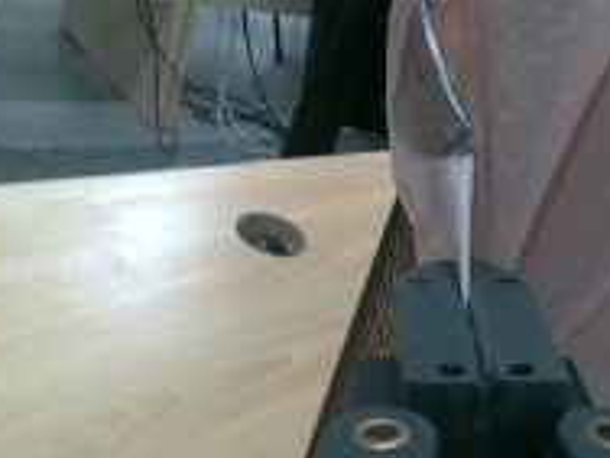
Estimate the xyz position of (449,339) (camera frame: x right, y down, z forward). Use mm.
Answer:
(18, 14, 85)

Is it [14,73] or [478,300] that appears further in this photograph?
[14,73]

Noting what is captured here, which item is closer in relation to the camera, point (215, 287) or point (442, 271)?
point (442, 271)

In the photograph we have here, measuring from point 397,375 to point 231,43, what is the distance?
2005 mm

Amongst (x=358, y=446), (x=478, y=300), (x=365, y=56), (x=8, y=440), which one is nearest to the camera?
(x=358, y=446)

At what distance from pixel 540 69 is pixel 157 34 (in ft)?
5.375

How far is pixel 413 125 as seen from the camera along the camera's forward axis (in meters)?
0.135

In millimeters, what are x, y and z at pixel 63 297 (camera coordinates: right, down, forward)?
(-126, 37, 387)

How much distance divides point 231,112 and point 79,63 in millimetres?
413

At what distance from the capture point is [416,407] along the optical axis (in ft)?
0.254

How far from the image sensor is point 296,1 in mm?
1789

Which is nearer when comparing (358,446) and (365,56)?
(358,446)

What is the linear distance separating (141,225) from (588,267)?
0.343m

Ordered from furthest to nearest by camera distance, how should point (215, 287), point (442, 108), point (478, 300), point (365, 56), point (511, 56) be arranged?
point (365, 56) > point (215, 287) > point (511, 56) > point (442, 108) > point (478, 300)

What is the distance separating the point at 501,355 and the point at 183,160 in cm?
166.9

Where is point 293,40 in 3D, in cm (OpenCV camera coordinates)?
(-2.5, -54.1, 210.1)

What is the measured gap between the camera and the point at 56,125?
5.498ft

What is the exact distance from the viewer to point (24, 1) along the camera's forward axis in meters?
2.157

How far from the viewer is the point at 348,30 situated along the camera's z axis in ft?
4.796

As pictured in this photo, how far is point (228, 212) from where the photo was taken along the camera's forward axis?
502 mm

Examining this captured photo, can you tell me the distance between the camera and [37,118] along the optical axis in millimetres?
1668

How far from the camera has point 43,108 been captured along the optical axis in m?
1.712

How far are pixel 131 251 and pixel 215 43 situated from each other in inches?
64.67
